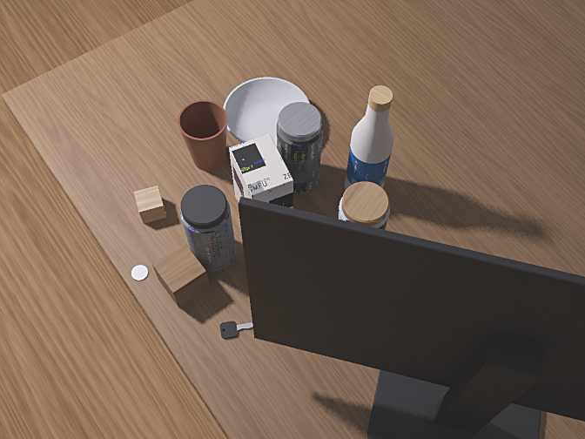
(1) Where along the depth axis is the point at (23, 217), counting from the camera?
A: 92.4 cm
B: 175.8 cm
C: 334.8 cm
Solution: B
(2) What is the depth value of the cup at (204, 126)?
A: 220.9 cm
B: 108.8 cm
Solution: B
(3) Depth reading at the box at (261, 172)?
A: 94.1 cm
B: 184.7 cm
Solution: A
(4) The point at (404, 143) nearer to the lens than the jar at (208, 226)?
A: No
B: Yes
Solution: A
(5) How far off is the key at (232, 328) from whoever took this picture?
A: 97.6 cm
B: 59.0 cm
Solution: A
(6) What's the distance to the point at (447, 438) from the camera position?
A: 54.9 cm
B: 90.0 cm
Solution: B
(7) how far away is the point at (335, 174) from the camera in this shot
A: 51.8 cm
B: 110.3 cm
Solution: B
